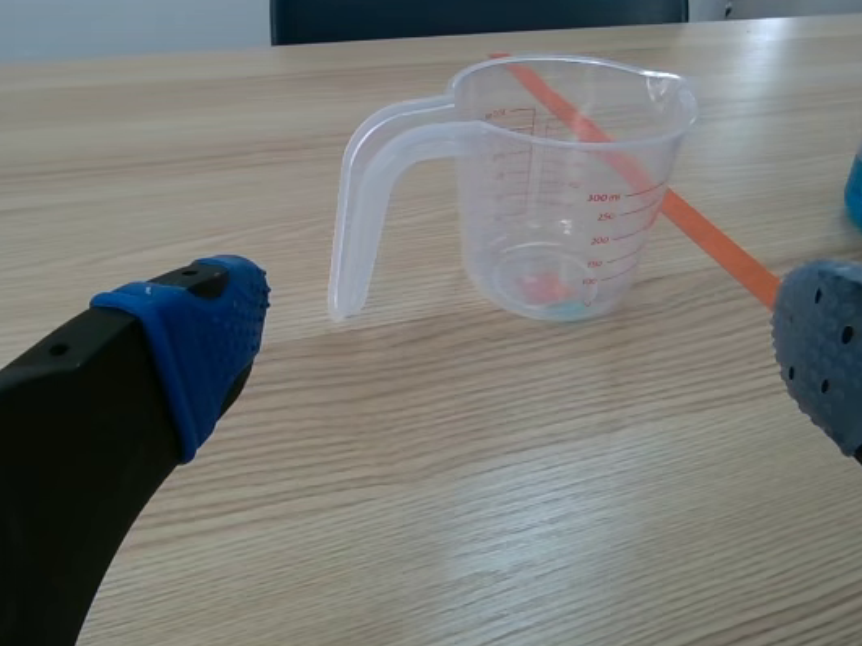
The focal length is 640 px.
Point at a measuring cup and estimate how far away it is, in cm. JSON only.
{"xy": [560, 177], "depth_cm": 21.5}
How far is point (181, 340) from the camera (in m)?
0.09
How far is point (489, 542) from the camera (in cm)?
19.0
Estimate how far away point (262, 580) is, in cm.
17.9
